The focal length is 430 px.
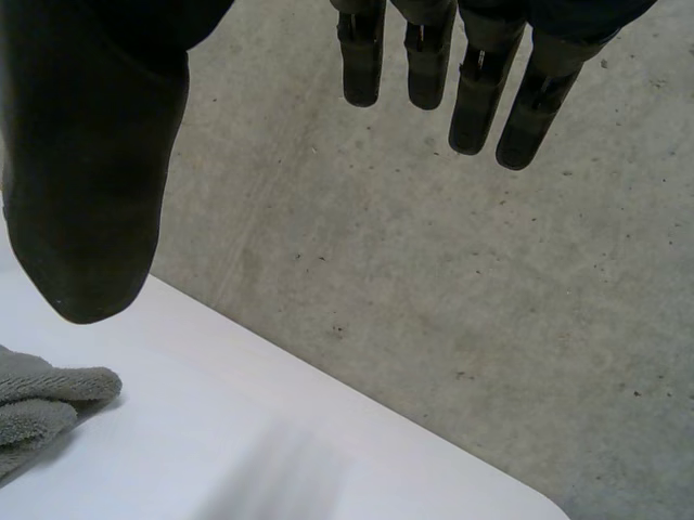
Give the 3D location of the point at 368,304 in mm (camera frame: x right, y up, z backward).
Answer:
(40, -78, -684)

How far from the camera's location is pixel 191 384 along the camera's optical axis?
1.721 feet

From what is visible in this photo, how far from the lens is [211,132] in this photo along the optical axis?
27.48 inches

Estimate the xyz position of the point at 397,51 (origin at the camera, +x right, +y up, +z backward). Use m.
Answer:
(0.080, 0.304, -0.629)

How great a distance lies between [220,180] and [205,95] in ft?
0.454

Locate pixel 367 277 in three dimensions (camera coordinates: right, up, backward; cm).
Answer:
(3.8, -3.4, -67.9)

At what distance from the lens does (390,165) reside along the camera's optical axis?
2.135 feet

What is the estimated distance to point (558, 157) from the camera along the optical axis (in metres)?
0.606

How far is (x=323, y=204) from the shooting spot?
0.678 m

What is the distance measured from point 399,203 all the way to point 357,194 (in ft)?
0.219

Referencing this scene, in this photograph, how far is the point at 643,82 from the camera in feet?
1.888

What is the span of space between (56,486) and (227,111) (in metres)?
0.549

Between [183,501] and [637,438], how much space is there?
0.636 meters

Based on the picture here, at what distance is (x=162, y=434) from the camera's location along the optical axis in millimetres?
430

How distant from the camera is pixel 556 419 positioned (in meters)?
0.650

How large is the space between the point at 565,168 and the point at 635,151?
9.3 cm

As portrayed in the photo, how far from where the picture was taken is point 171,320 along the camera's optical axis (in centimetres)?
64.3

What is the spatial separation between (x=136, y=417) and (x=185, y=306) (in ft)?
0.928
